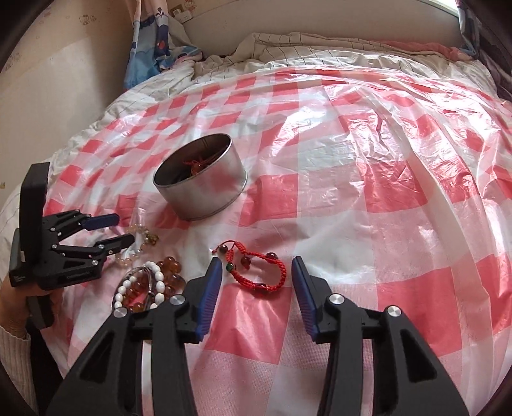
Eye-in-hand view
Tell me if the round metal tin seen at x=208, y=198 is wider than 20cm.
nope
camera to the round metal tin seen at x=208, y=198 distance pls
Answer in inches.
7.3in
